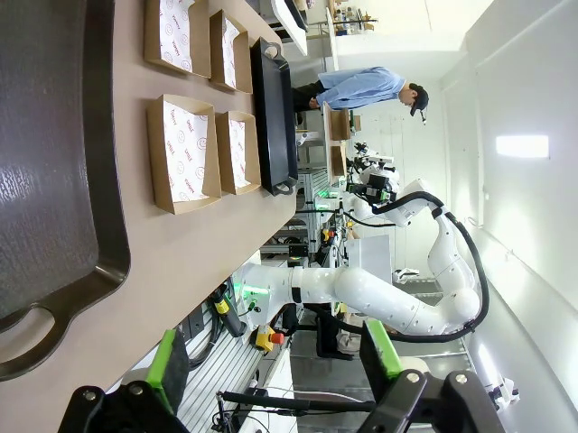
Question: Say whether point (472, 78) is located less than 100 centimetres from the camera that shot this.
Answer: no

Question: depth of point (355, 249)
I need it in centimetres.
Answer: Roughly 271.5 centimetres from the viewpoint.

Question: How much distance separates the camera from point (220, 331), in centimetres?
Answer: The depth is 85.0 centimetres.

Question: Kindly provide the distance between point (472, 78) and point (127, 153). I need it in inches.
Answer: Looks like 187.0 inches.

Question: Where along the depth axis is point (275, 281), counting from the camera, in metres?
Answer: Looks like 0.981 metres.

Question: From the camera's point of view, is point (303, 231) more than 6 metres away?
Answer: no

